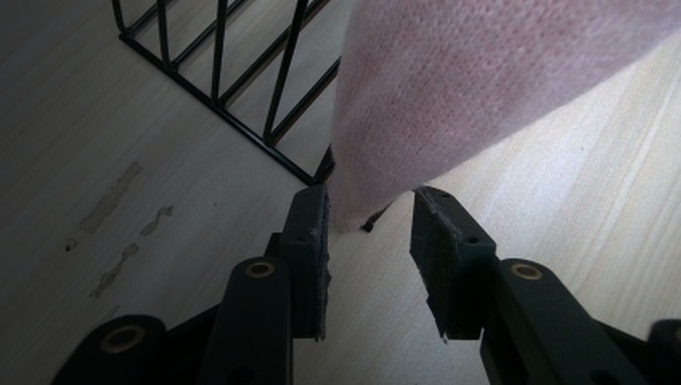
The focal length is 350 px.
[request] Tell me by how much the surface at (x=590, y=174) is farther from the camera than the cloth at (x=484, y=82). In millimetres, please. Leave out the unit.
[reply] 123
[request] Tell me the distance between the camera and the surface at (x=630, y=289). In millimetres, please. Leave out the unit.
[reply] 174
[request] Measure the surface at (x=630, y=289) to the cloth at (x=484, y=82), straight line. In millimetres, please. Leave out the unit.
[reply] 178
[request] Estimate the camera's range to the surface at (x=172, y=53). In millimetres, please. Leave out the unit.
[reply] 183
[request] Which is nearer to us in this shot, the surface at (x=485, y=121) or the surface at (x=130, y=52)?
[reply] surface at (x=485, y=121)
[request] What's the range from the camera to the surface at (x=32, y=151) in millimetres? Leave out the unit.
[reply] 169
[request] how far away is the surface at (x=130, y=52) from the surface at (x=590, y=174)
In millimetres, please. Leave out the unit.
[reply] 251
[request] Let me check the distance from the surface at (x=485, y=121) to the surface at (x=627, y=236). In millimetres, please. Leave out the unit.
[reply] 168
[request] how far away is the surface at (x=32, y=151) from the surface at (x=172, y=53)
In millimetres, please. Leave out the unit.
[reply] 83
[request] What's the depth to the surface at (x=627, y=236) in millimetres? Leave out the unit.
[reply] 179
